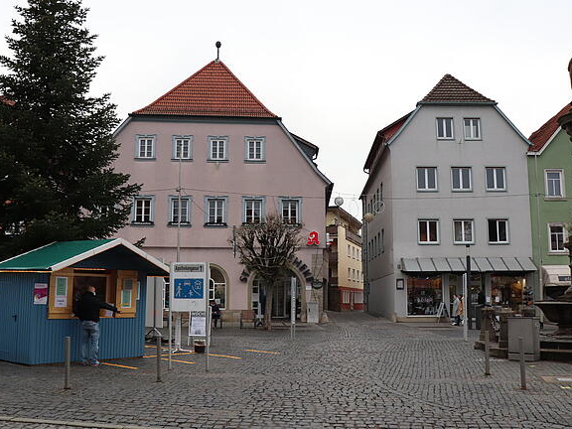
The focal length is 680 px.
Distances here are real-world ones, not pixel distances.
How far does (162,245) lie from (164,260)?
0.84 meters

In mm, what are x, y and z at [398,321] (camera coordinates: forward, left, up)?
(38949, -6371, -6044)

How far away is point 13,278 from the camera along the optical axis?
15.3 meters

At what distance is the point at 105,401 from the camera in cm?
1037

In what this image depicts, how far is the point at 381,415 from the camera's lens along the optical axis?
975 centimetres

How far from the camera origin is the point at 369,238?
176 feet

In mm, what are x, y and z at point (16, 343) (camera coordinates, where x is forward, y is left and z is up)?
(14978, 6005, -2865)

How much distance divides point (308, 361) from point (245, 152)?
2185 centimetres

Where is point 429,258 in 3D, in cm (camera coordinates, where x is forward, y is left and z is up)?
(3905, -812, -250)

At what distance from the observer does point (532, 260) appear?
3894cm

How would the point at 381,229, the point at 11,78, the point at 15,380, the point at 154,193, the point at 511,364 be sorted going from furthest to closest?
the point at 381,229
the point at 154,193
the point at 11,78
the point at 511,364
the point at 15,380

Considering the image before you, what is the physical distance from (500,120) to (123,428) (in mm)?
35745

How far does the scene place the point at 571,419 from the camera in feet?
31.6

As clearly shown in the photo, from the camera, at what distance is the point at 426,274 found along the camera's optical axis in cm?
3860

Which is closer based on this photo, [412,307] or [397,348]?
[397,348]

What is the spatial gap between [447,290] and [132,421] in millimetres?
32137

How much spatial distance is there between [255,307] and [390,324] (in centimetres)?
730

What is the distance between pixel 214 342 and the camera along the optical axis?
22468 millimetres

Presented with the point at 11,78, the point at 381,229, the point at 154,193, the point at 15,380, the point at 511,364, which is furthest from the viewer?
the point at 381,229

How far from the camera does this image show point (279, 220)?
32.0 meters

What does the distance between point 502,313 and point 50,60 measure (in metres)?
15.3

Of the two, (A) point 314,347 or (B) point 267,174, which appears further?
(B) point 267,174
